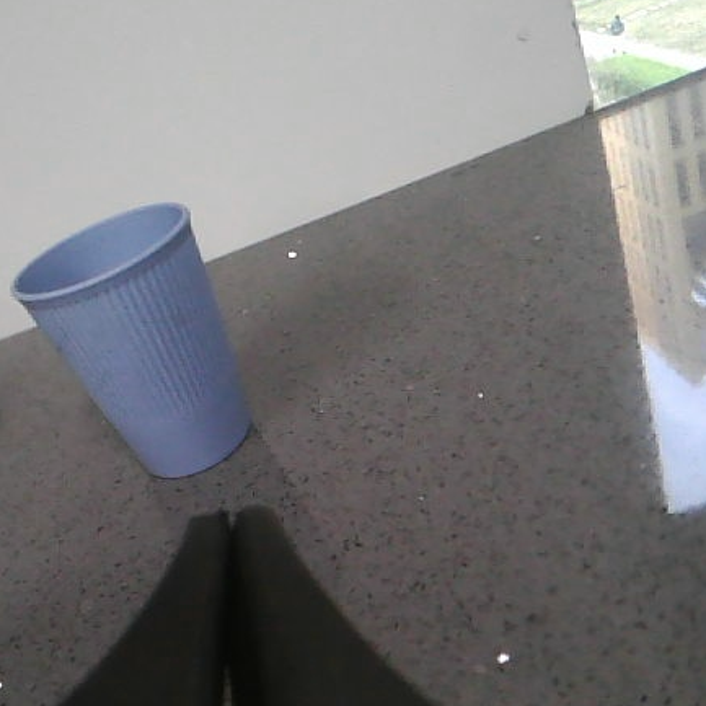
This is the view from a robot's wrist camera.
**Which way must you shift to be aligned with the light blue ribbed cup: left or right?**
left

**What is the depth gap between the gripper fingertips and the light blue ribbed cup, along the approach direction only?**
about 19.8cm

